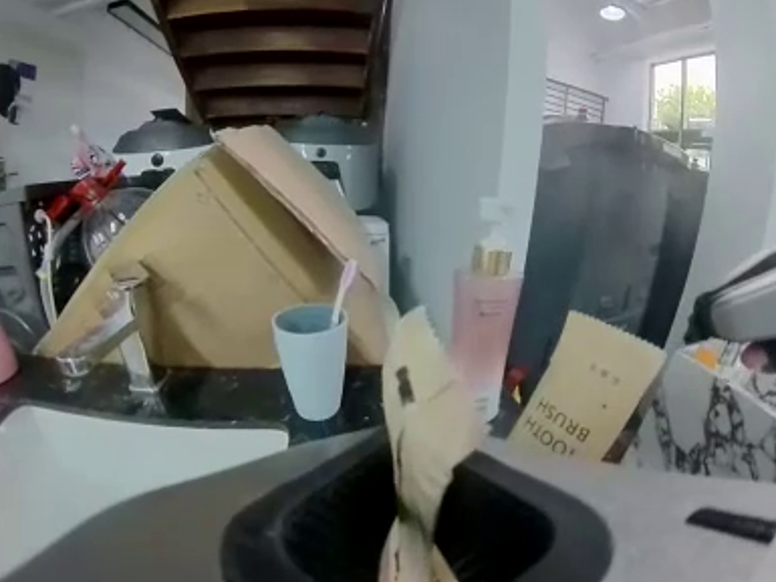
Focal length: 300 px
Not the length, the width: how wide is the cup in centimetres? Roughly 6.7 cm
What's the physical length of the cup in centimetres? Roughly 13.7 cm
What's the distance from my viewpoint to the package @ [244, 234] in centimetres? Roughly 32.4 cm
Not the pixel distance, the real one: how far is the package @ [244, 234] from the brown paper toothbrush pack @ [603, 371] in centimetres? Roughly 35.7 cm
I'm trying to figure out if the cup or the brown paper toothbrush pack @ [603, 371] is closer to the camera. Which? The brown paper toothbrush pack
